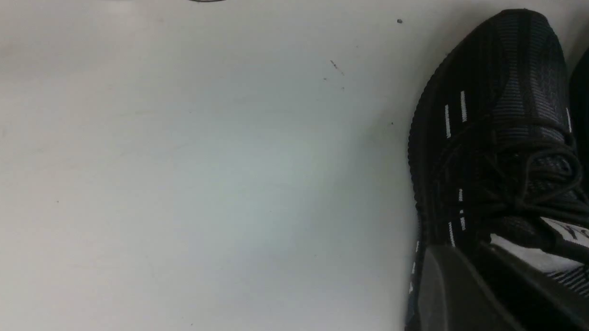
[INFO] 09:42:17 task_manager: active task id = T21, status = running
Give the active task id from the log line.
T21
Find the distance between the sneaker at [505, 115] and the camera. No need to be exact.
266 mm.
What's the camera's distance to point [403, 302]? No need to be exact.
302 mm.
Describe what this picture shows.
A black lace-up shoe with small white marks rests on a pale, lightly scuffed surface, with another dark object partly visible beside it at the right edge and part of a dark gripper at the bottom right.
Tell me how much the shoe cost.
I can't tell the shoe's price from the photo.
